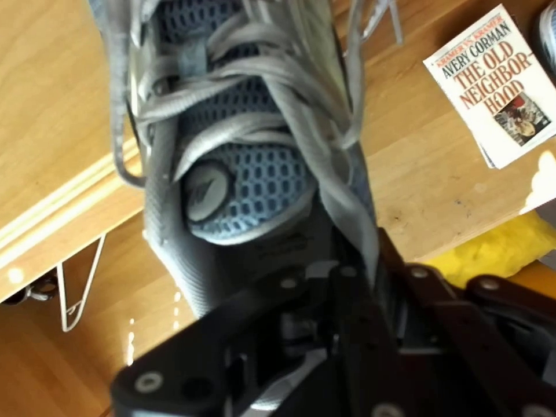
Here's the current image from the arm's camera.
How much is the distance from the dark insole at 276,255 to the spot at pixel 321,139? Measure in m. About 0.043 m
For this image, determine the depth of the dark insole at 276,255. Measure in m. About 0.148 m
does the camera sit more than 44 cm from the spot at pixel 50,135 No
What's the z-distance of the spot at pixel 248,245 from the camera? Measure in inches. About 5.8 in
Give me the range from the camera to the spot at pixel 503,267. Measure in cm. About 90.6 cm
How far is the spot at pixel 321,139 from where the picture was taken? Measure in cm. About 13.3 cm
